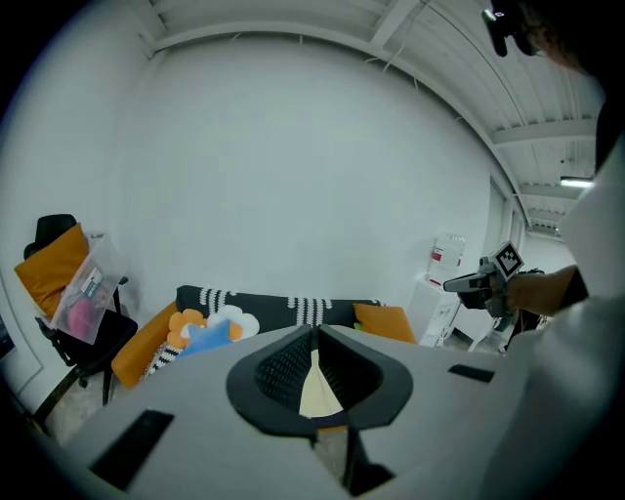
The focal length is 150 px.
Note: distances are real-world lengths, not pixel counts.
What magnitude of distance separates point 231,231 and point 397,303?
147.4 cm

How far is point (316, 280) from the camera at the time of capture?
102.4 centimetres

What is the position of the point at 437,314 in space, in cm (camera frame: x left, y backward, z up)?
(-107.2, -99.1, -55.7)

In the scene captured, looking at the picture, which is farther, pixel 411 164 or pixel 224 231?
pixel 411 164

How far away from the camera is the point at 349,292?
1089mm

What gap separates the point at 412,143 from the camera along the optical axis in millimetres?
951

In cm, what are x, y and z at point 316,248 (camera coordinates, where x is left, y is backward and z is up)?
(-2.8, -97.9, 1.3)

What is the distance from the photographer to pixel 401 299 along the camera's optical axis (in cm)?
121.0

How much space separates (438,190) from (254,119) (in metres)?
1.63

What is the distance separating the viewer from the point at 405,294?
120.8 cm

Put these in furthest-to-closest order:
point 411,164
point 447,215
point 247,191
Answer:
point 447,215 > point 411,164 > point 247,191

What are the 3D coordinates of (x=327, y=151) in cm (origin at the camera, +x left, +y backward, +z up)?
(-9.9, -87.0, 65.6)

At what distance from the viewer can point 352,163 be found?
911 millimetres

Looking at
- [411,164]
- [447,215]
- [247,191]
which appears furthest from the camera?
[447,215]

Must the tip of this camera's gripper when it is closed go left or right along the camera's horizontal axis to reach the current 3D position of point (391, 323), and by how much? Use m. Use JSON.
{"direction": "right", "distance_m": 0.521}

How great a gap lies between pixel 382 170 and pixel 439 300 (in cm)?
113.1

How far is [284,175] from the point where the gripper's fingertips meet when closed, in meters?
0.93

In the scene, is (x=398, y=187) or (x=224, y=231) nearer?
(x=224, y=231)

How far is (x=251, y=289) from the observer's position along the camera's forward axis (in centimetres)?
95.6

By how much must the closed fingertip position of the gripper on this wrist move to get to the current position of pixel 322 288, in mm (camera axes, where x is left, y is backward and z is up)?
(-65, -934, -222)

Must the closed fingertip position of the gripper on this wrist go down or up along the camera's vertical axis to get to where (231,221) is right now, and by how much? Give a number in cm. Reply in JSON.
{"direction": "up", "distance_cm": 23.9}

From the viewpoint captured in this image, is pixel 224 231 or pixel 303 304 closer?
pixel 224 231

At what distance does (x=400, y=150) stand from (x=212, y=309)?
182.6 cm

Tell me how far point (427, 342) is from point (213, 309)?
5.973ft

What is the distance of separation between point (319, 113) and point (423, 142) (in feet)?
3.16

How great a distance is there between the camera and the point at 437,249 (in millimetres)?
1081

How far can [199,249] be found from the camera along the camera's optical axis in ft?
2.77
